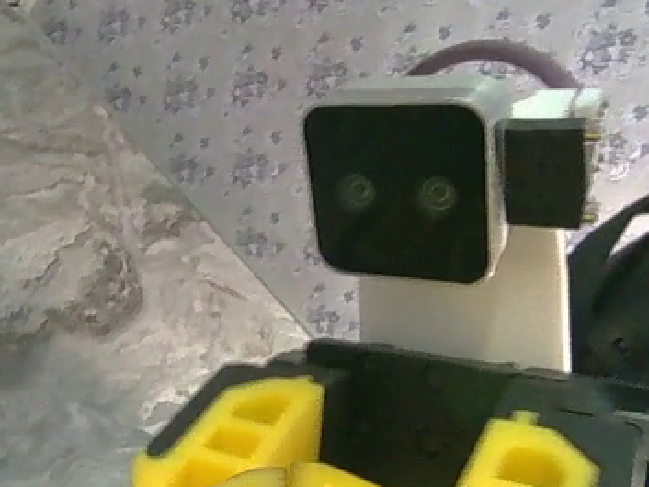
Taking depth into account, the point at x=153, y=33 and the point at x=100, y=427 are 49 centimetres apart.
The distance separating the point at x=605, y=436 and the point at x=447, y=129 is roughly 7 centimetres.
The real-world distance between the point at x=285, y=131 and the point at x=234, y=67 is approximately 9 centimetres.
Comparing how far the point at x=100, y=427 and the point at x=447, y=129 are from the camera, the nearer is the point at x=447, y=129.
The range from the camera to the point at x=234, y=67 is 77 centimetres.
